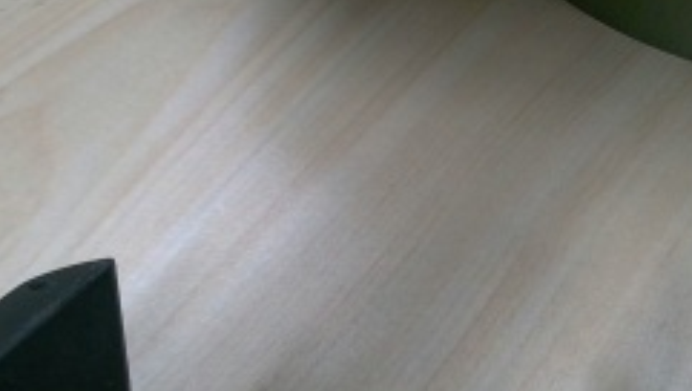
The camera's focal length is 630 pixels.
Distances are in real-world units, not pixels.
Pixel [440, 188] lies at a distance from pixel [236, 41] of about 64mm.
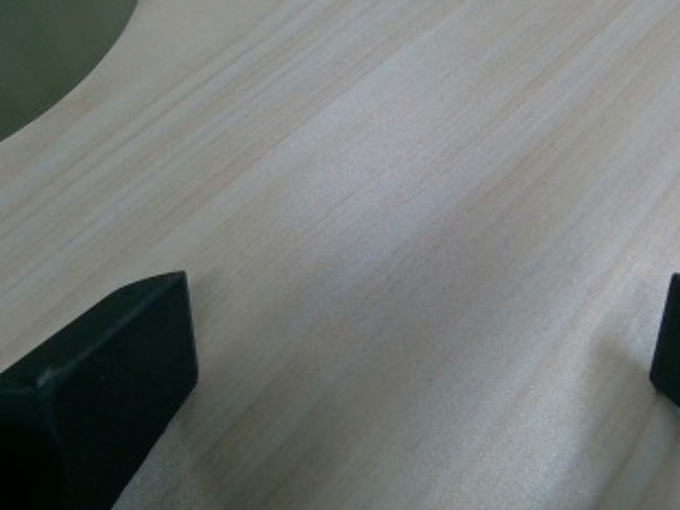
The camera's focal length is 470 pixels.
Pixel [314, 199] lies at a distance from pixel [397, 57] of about 54mm.
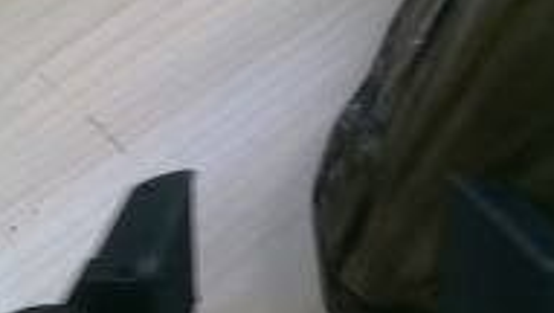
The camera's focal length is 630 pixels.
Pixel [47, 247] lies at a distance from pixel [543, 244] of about 147mm.
